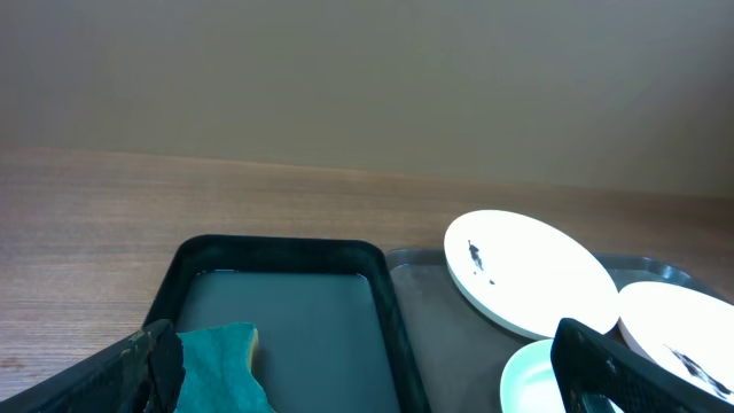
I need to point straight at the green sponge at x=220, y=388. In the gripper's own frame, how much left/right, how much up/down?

Move the gripper 0.09 m to the left and 0.12 m down.

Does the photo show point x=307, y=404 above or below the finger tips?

Point x=307, y=404 appears below the finger tips in the photo.

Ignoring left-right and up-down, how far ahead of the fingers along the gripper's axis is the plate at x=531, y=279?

It's 0.26 m.

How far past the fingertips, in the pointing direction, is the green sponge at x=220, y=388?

About 0.08 m, forward only.

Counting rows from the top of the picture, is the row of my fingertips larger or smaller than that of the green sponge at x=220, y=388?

The row number is smaller for the fingertips.

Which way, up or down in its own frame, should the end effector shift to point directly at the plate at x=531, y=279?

For pointing at the plate at x=531, y=279, the required vertical shift in gripper coordinates is down.

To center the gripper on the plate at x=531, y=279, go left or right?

Right for the plate at x=531, y=279.

